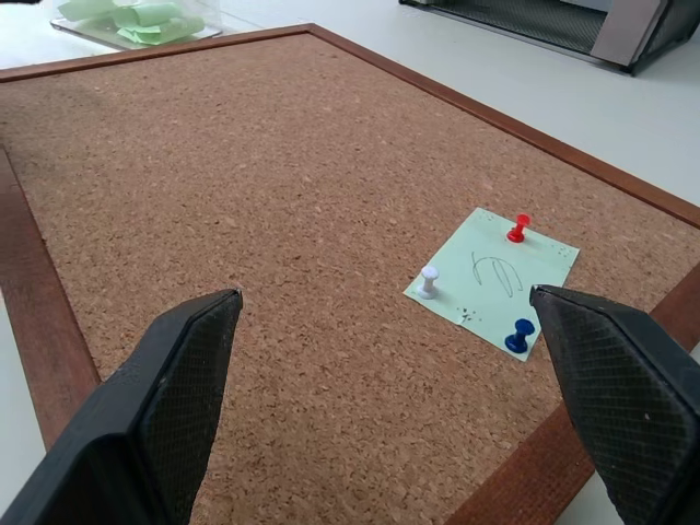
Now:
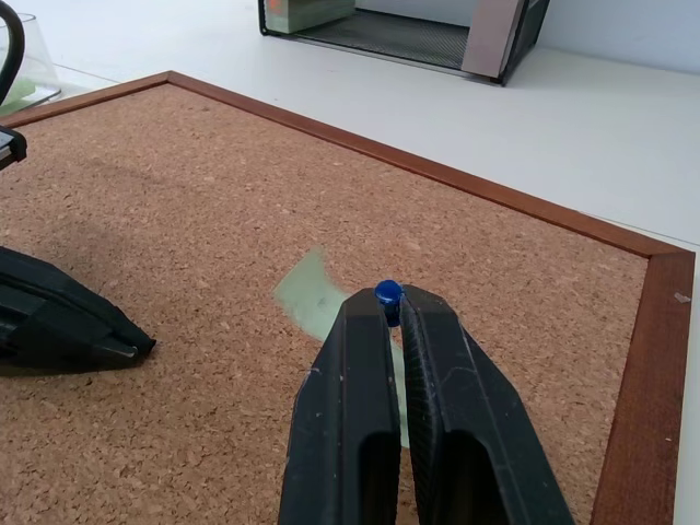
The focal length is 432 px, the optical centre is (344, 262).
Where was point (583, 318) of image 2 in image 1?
[627, 268]
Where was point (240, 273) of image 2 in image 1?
[336, 177]
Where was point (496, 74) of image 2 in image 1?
[626, 63]
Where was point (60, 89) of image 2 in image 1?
[222, 30]
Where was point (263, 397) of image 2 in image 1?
[334, 257]
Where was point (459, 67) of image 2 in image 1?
[589, 52]
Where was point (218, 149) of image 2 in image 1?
[339, 88]
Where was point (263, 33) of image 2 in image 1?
[400, 2]
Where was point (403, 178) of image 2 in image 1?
[495, 135]
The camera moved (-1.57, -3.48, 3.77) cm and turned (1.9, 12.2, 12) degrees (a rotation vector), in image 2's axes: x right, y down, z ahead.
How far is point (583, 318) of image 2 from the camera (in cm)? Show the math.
In image 1: (627, 268)
Lens distortion: small
Corrected for the turn = (627, 268) rotated by (-1.9, -12.2, -12) degrees = (508, 237)
Disparity in y = 237 − 318 = -81 px
Pixels from centre = 237 − 262 = -25 px
Depth = (focal length × move down − pixels from centre × move ahead) ÷ disparity = (432 × (-3.48) − (-25) × 3.77) ÷ (-81) = (-1503.36 − (-94.25)) ÷ (-81) = -1409.11 ÷ (-81) = 17.4 cm
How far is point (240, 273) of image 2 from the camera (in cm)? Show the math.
In image 1: (336, 177)
Lens distortion: small
Corrected for the turn = (336, 177) rotated by (-1.9, -12.2, -12) degrees = (226, 203)
Disparity in y = 203 − 273 = -70 px
Pixels from centre = 203 − 262 = -59 px
Depth = (focal length × move down − pixels from centre × move ahead) ÷ disparity = (432 × (-3.48) − (-59) × 3.77) ÷ (-70) = (-1503.36 − (-222.43)) ÷ (-70) = -1280.93 ÷ (-70) = 18.3 cm
